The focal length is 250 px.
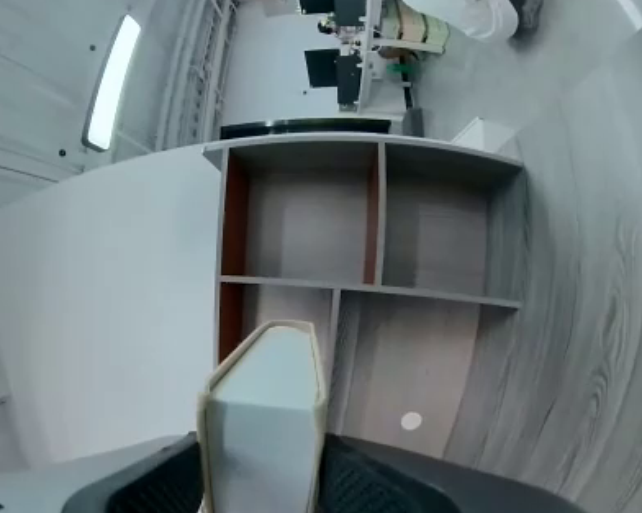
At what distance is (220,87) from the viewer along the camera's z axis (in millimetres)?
3433

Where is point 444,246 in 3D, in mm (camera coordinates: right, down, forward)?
(271, -28, 549)

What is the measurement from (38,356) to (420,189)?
1465 millimetres

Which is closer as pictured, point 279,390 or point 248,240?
point 279,390

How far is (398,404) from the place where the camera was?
1.696 feet

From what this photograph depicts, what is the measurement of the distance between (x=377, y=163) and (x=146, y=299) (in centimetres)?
63.7

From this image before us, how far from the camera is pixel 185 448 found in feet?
0.20

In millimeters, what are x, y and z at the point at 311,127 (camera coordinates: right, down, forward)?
(-67, -1792, 3423)

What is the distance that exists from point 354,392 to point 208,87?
13.767 feet

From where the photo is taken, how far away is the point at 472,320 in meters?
0.53

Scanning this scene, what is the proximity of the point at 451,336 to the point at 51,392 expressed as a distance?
1.44 meters

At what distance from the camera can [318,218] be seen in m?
0.55

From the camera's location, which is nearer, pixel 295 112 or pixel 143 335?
pixel 143 335

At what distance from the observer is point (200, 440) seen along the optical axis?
2.71 inches

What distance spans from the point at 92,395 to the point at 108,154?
1.82 metres

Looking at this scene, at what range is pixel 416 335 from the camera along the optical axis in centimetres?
53.0

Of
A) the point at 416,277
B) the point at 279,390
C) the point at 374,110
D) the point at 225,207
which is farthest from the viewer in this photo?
the point at 374,110

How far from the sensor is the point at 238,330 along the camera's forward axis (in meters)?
0.51

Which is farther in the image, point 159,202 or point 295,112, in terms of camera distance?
point 295,112

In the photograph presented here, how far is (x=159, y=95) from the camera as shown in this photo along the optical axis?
220.8 centimetres

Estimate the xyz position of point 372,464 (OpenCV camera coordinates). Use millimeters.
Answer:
(20, 62, 61)

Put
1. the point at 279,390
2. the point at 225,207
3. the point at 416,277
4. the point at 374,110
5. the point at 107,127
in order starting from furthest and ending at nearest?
the point at 374,110 → the point at 107,127 → the point at 416,277 → the point at 225,207 → the point at 279,390

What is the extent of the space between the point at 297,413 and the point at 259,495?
0.146ft
